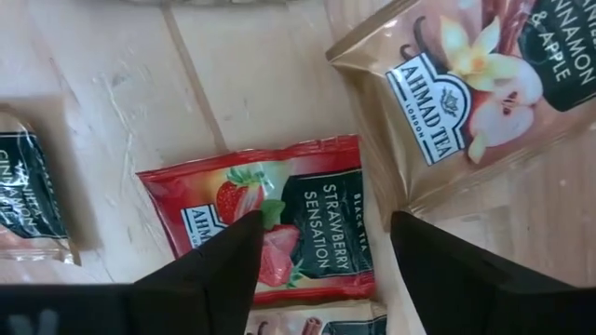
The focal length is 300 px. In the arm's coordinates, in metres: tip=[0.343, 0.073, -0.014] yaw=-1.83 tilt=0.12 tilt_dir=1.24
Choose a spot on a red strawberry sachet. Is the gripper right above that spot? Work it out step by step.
Red strawberry sachet: pixel (296, 181)
Going straight down, the gripper lands at: (328, 220)
Gap right in the image ≈ -0.011 m
Gap up in the image ≈ 0.016 m
Image right, in the arm's axes = (cos(yaw), sin(yaw)) = (cos(-1.83), sin(-1.83)) = (-0.256, -0.967)
Image up, in the arm's axes = (-sin(yaw), cos(yaw)) = (0.967, -0.256)
Move = gap right × image right + gap up × image up = -0.011 × (-0.256, -0.967) + 0.016 × (0.967, -0.256) = (0.018, 0.007) m
New position = tip + move = (0.343, 0.073) + (0.018, 0.007) = (0.361, 0.080) m
Length of the move = √(0.018² + 0.007²) = 0.019 m
Lined up (within 0.02 m)? 0.019 < 0.02, so yes
